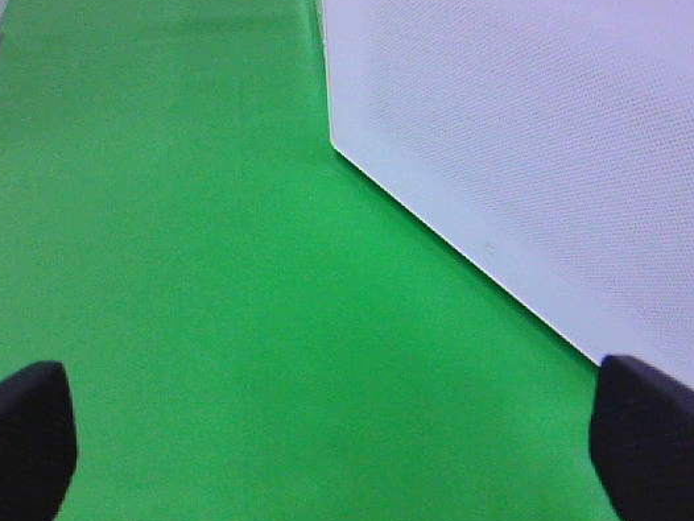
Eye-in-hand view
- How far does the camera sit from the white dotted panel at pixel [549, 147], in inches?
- About 13.5 in.
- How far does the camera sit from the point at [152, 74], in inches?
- About 24.6 in.
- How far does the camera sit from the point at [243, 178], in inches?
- About 20.8 in.
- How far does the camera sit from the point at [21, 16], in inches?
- About 27.7 in.
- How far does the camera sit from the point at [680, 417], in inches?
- About 3.8 in.
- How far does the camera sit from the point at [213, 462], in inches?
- About 15.0 in.
